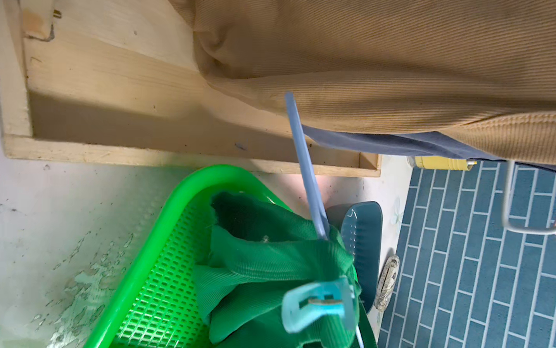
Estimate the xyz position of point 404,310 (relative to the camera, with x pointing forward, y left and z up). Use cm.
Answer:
(78.3, -41.6, -41.9)

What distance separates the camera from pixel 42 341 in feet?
0.814

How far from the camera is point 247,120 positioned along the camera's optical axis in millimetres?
391

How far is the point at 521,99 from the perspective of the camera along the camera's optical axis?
15.1 cm

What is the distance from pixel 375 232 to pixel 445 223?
360mm

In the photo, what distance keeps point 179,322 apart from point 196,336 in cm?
3.5

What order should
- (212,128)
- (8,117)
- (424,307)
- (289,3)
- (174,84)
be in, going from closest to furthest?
(8,117) < (289,3) < (174,84) < (212,128) < (424,307)

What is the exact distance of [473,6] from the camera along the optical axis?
0.163 metres

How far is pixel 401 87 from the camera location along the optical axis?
191 millimetres

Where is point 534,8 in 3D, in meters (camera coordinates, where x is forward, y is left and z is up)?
(0.144, -0.137, 0.081)

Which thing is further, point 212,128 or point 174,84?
point 212,128

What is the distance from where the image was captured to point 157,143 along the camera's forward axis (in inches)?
12.34

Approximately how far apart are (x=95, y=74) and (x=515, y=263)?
94.3 cm

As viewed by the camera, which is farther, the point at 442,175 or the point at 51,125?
the point at 442,175

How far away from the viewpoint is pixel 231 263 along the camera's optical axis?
0.720 feet

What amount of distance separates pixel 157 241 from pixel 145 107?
151 millimetres

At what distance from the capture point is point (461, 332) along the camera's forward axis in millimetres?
666

